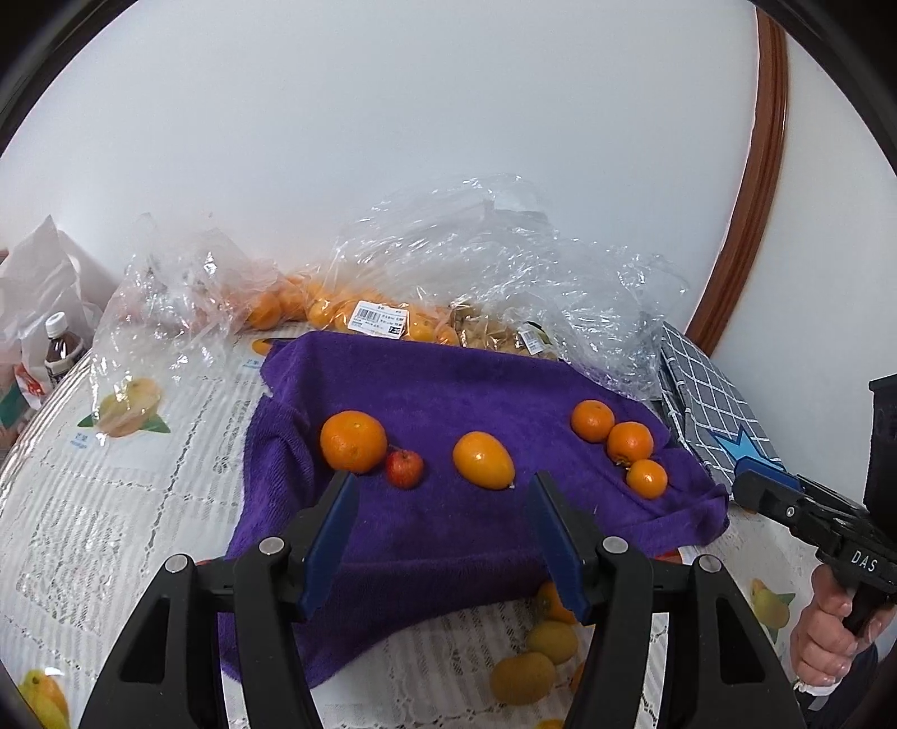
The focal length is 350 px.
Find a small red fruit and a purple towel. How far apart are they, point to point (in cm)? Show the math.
Small red fruit: pixel (403, 469), depth ≈ 19.6 cm
Purple towel: pixel (437, 527), depth ≈ 18.5 cm
Difference in the image plane ≈ 3.8 cm
Depth difference = 19.6 − 18.5 = 1.1 cm
Straight-line distance = √(difference in the image plane² + depth difference²) = √(3.8² + 1.1²) = 4.0 cm
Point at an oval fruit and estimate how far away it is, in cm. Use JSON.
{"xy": [482, 461], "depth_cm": 20.8}
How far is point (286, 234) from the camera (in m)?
0.37
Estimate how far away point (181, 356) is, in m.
0.22
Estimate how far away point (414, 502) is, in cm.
19.6
